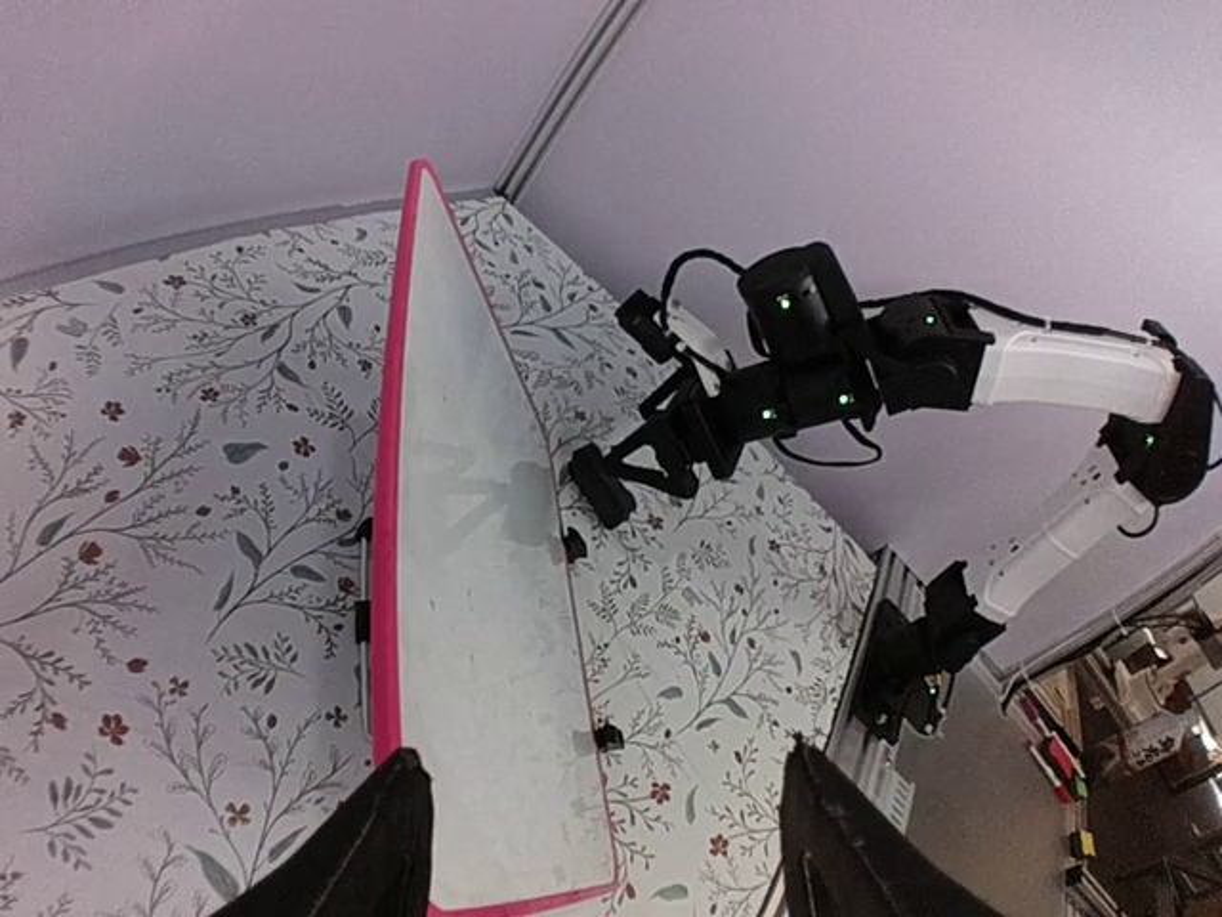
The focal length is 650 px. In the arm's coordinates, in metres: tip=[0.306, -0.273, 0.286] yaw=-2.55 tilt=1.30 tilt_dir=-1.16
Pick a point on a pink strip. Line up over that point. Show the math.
Pink strip: at (388, 715)
Going straight down, the gripper lands at: (309, 884)
Offset right in the image ~ -0.023 m (measured in the arm's xy plane; from this camera angle, the point appears right of the landing spot)
Offset up in the image ~ 0.025 m
Image right, in the arm's axes = (cos(yaw), sin(yaw)) = (cos(-2.55), sin(-2.55)) = (-0.830, -0.558)
Image up, in the arm's axes = (-sin(yaw), cos(yaw)) = (0.558, -0.830)
Move = offset right * image right + offset up * image up = -0.023 * (-0.830, -0.558) + 0.025 * (0.558, -0.830) = (0.033, -0.008) m
Target = tip + move = (0.306, -0.273) + (0.033, -0.008) = (0.339, -0.281) m
Length of the move = sqrt(0.033**2 + (-0.008)**2) = 0.034 m
Lined up to begin with (within 0.02 m)? 0.034 >= 0.02, so no
